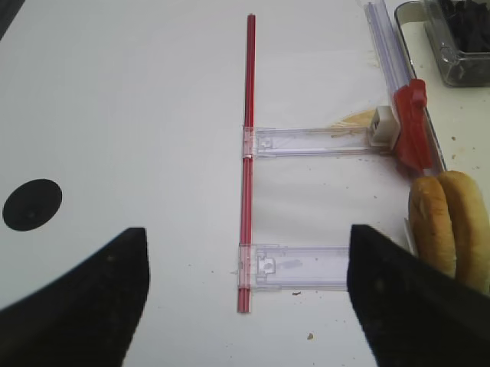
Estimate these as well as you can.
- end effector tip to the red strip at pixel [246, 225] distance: 24 cm
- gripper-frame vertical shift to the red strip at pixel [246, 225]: down 11 cm
